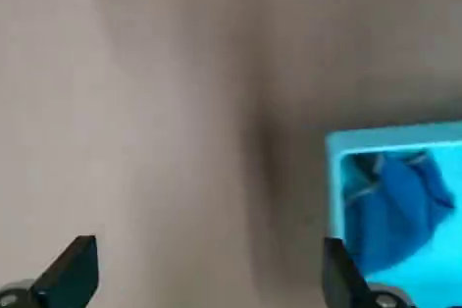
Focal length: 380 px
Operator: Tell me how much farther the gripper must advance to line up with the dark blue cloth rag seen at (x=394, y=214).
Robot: 27.6 cm
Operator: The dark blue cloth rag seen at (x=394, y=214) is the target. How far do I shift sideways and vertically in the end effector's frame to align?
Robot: 19.2 cm to the right, 9.5 cm down
